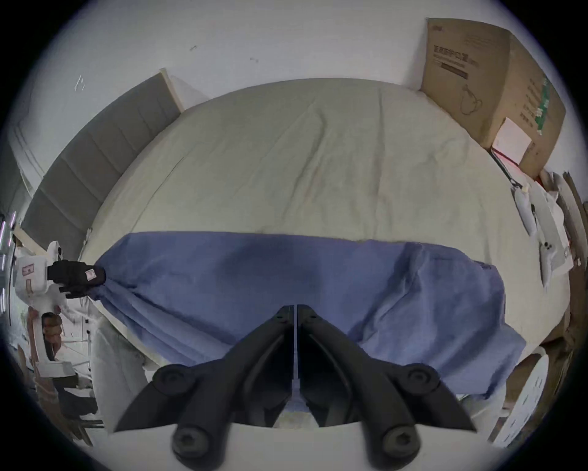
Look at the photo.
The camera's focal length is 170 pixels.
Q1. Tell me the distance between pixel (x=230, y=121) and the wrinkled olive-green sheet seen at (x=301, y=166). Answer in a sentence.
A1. As the crow flies, pixel (x=230, y=121) to the wrinkled olive-green sheet seen at (x=301, y=166) is 14.5 in.

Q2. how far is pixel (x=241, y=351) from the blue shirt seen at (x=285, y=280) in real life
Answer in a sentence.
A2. The real-world distance between the blue shirt seen at (x=285, y=280) and pixel (x=241, y=351) is approximately 5.0 in.

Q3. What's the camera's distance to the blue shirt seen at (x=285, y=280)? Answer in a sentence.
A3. The distance from the camera to the blue shirt seen at (x=285, y=280) is 7.2 in.

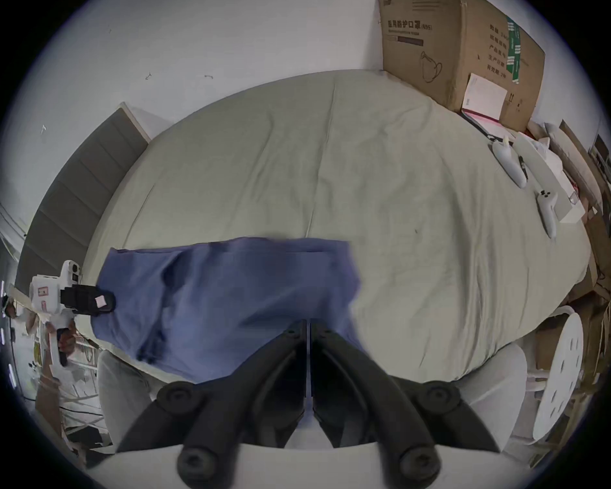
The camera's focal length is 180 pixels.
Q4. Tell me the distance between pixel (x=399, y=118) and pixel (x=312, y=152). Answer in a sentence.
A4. As the crow flies, pixel (x=399, y=118) to pixel (x=312, y=152) is 9.8 in.

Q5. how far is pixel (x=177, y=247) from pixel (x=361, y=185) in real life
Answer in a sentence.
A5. The real-world distance between pixel (x=361, y=185) and pixel (x=177, y=247) is approximately 12.0 in.

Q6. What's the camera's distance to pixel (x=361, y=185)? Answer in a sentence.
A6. The distance from the camera to pixel (x=361, y=185) is 9.7 in.

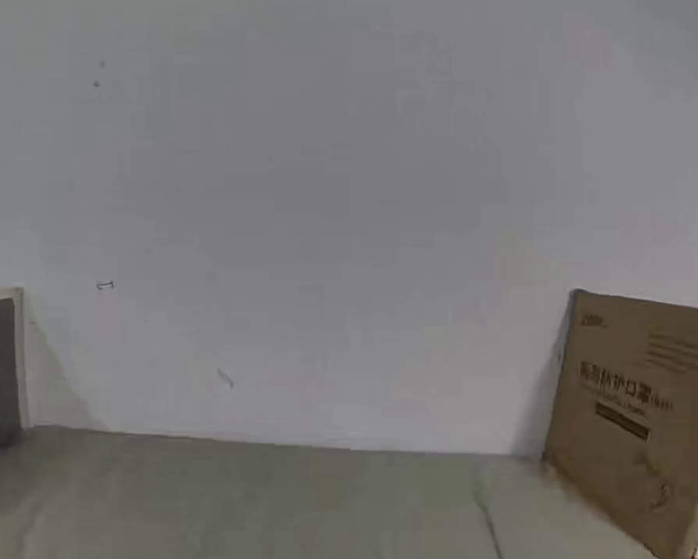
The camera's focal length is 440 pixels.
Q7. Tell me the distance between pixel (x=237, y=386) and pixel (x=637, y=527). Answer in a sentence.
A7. As the crow flies, pixel (x=237, y=386) to pixel (x=637, y=527) is 39.6 in.

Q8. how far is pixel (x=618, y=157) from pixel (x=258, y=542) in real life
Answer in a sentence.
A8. The real-world distance between pixel (x=258, y=542) and pixel (x=618, y=157) is approximately 54.1 in.

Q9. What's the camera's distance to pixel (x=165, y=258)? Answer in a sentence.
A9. The distance from the camera to pixel (x=165, y=258) is 41.2 in.

